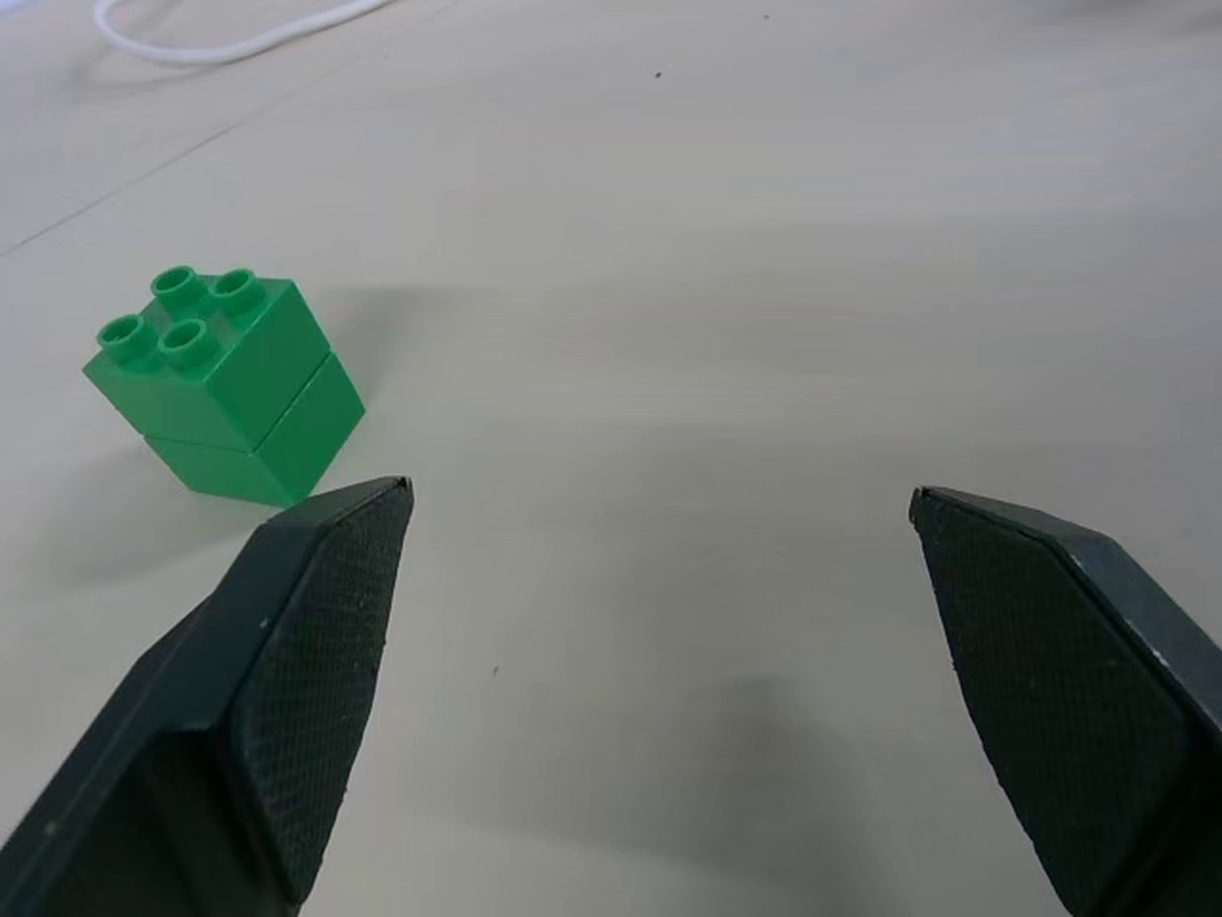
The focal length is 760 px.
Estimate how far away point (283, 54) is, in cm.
39.3
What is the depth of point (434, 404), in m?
0.184
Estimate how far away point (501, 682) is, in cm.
11.9
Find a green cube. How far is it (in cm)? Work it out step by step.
Pixel: (226, 383)
Opposite edges: (150, 287), (321, 475)
Span in the image = √((321 − 150)² + (475 − 287)²) = 254 px
Physical span ≈ 5.2 cm
Depth = focal length × physical span ÷ span in the image = 760 × 5.2 ÷ 254 = 15.6 cm
